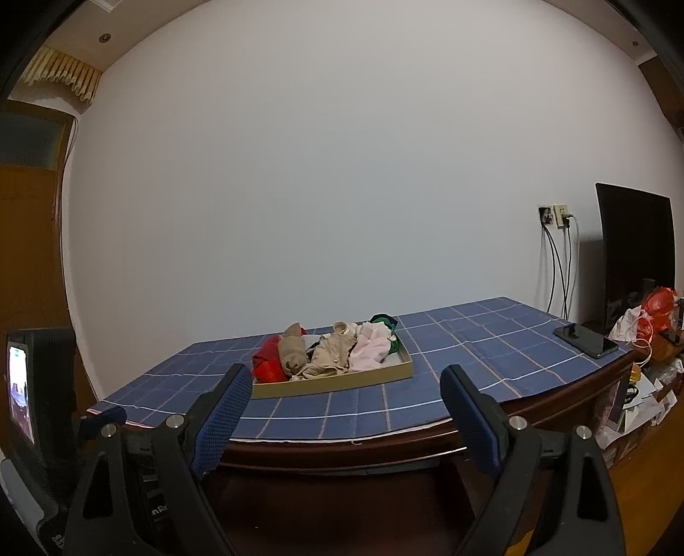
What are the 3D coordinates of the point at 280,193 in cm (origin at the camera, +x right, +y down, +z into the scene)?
(-18.4, -29.1, 72.1)

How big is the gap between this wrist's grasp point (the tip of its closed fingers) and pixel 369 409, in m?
0.248

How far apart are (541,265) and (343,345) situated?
783 mm

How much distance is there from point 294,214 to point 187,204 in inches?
15.36

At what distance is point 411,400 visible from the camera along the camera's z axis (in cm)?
34.2

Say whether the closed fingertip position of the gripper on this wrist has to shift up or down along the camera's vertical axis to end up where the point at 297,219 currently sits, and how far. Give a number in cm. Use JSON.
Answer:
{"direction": "up", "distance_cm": 24.6}

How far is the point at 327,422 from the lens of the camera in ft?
1.067

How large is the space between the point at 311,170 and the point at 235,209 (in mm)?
260

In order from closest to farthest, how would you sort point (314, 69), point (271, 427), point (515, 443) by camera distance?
point (515, 443) → point (271, 427) → point (314, 69)

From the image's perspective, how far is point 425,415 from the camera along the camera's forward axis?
29.6cm

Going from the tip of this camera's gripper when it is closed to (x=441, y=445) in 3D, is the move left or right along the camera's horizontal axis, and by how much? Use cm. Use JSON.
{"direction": "right", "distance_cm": 11.7}

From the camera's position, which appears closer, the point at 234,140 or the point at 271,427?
the point at 271,427

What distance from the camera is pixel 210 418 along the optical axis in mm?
68

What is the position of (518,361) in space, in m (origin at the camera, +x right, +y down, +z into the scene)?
(0.292, 0.114, 0.359)

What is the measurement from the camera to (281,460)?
0.290 m

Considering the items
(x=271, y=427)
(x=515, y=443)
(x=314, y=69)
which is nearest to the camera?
(x=515, y=443)

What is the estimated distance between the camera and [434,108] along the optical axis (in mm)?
656

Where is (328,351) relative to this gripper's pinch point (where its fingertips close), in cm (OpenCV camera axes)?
(-2.6, 6.8, 33.2)

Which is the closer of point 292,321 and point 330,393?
point 330,393

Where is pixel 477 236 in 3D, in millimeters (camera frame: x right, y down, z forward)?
(416, -175, 733)

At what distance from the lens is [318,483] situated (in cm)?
32.4

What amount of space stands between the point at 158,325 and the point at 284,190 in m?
0.686

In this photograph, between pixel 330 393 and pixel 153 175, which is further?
pixel 153 175

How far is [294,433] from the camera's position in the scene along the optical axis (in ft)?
1.005

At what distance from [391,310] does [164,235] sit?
81.9 centimetres

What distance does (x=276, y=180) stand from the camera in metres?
0.715

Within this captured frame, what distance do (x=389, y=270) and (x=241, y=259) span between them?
17.65 inches
